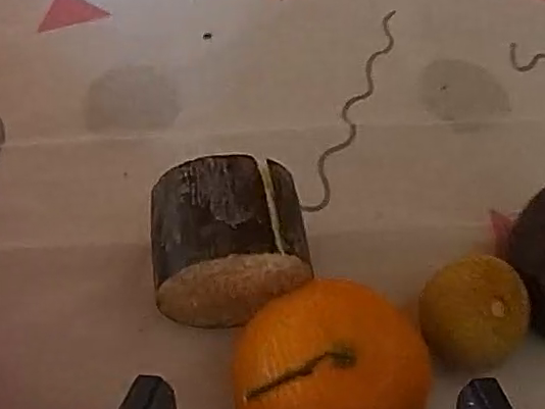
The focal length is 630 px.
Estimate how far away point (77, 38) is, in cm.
19.5
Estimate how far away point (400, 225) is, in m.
0.167
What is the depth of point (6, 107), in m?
0.177
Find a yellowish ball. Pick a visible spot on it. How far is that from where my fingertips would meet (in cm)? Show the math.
Where the fingertips would meet: pixel (311, 387), depth ≈ 13.1 cm
Yellowish ball: pixel (474, 303), depth ≈ 13.3 cm
Forward = object depth - fingertip depth = 13.3 - 13.1 = 0.2 cm
Right of the fingertips ≈ 3.5 cm
Down from the fingertips ≈ -1.7 cm
Total distance = sqrt(forward^2 + right^2 + down^2) = sqrt(0.2^2 + 3.5^2 + (-1.7)^2) = 3.9 cm
